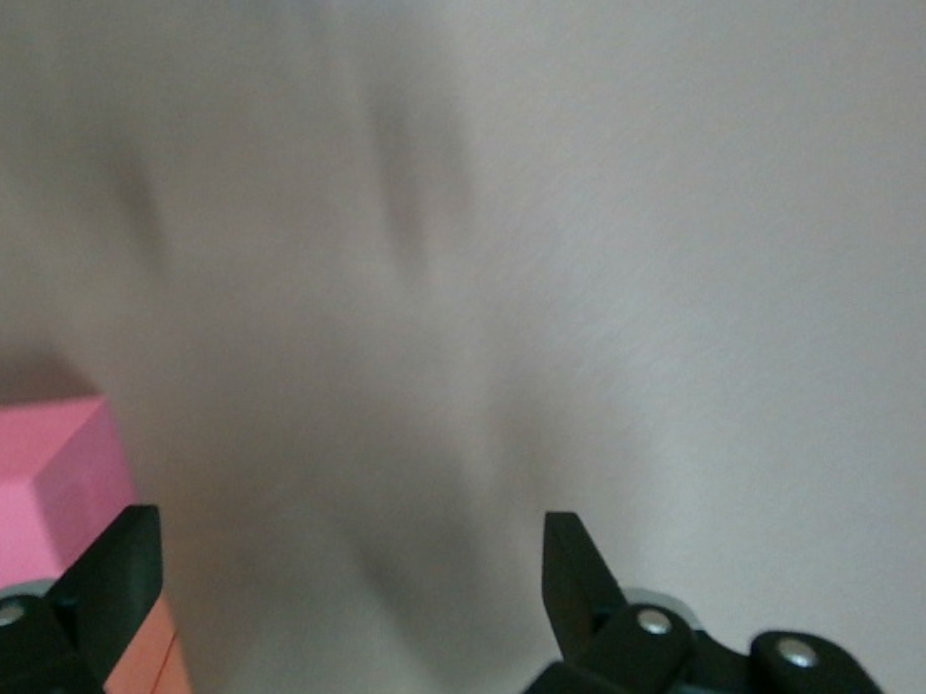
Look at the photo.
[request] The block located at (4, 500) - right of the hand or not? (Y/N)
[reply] N.
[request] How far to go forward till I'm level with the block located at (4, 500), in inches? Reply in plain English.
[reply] Along the gripper's pointing direction, the block located at (4, 500) lies ahead of the fingertips by 1.7 in.
